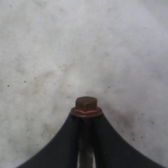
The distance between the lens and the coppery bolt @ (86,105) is 10.7 cm.
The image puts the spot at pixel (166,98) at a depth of 13.9 cm.
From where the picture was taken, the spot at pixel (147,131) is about 14.5 cm away.
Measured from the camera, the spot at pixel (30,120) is 14.0 cm away.
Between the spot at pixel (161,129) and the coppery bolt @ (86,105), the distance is 7.8 cm.
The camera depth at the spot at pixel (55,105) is 13.8 cm.
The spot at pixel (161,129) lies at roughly 14.5 cm from the camera.
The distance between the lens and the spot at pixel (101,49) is 12.9 cm.
